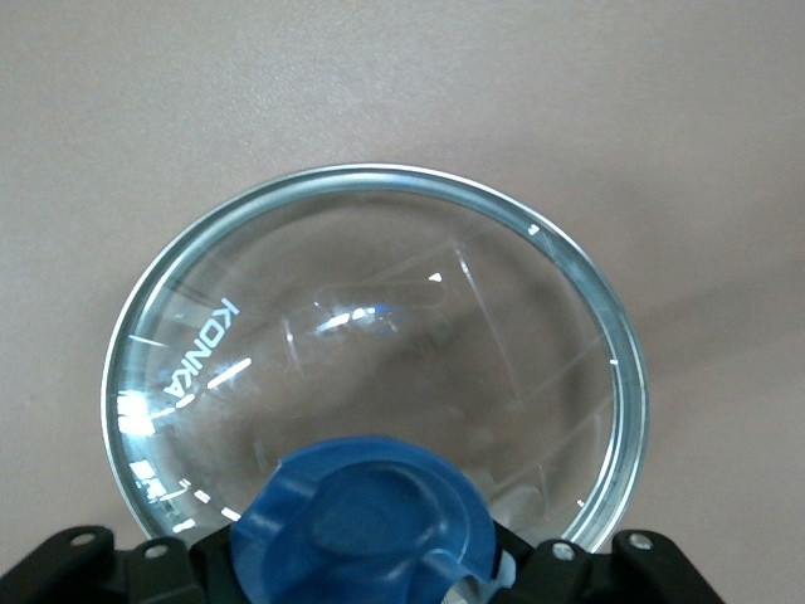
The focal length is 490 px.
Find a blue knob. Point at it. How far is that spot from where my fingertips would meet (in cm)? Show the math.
Where the fingertips would meet: pixel (375, 491), depth ≈ 16.4 cm
Blue knob: pixel (365, 519), depth ≈ 10.9 cm
Forward = object depth − fingertip depth = 10.9 − 16.4 = -5.5 cm
Right of the fingertips ≈ 0.1 cm
Down from the fingertips ≈ -1.5 cm
Distance = √(forward² + right² + down²) = √((-5.5)² + 0.1² + (-1.5)²) = 5.7 cm
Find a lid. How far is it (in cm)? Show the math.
Location: (400, 302)
Edges: (110, 350), (641, 359)
Apparent size = √((641 − 110)² + (359 − 350)²) = 531 px
Actual size ≈ 18.4 cm
Depth = focal length × actual size ÷ apparent size = 490 × 18.4 ÷ 531 = 17.0 cm
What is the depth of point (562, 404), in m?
0.19
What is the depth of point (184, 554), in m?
0.11
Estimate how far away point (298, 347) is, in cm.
18.1
